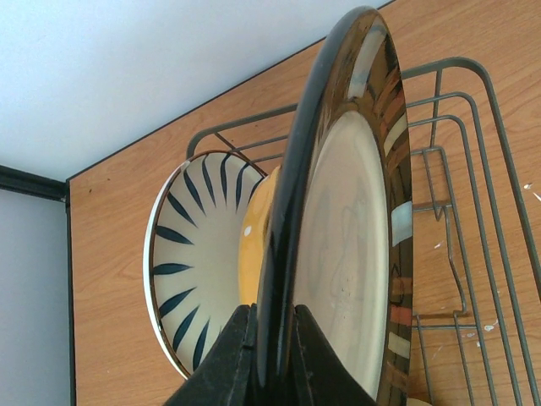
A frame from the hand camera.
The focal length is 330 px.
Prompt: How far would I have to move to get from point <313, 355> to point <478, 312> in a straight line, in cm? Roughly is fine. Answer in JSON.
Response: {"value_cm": 29}

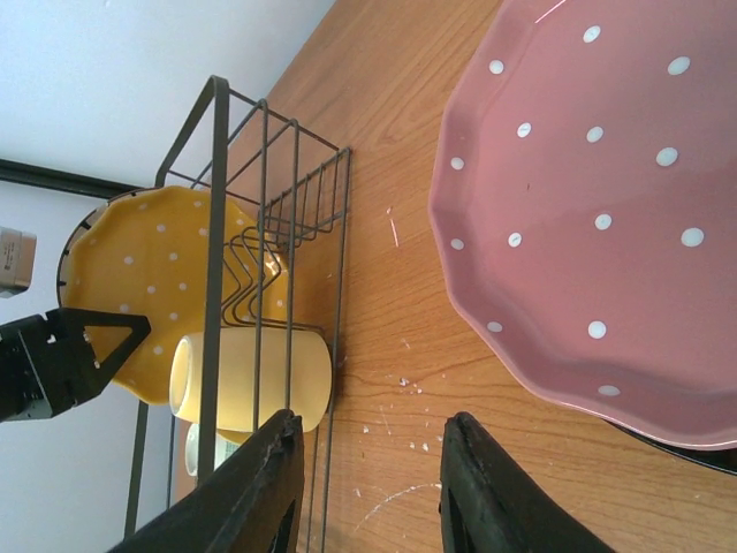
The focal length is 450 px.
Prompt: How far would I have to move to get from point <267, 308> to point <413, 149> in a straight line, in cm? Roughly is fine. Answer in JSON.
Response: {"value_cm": 21}

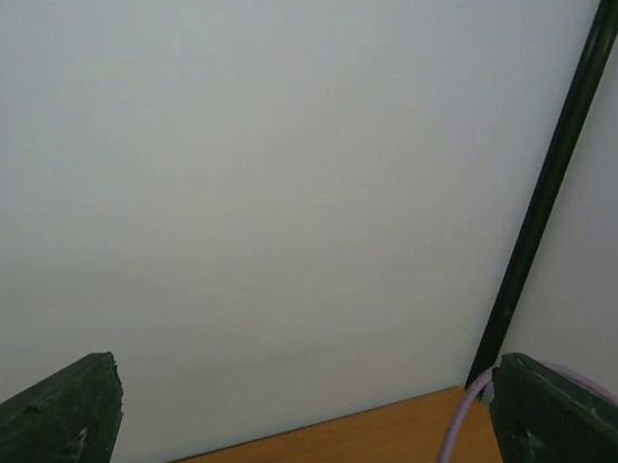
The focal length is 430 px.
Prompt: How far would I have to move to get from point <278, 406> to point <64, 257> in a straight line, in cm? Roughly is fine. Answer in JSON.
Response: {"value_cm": 42}

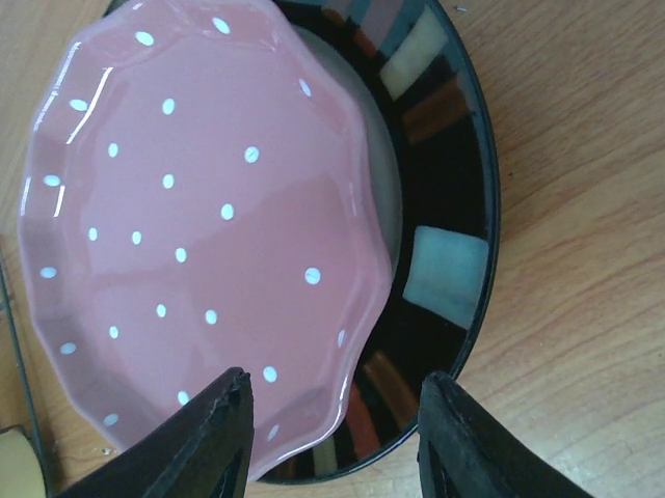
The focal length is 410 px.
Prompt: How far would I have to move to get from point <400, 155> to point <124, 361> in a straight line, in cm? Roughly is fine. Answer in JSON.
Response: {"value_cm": 16}

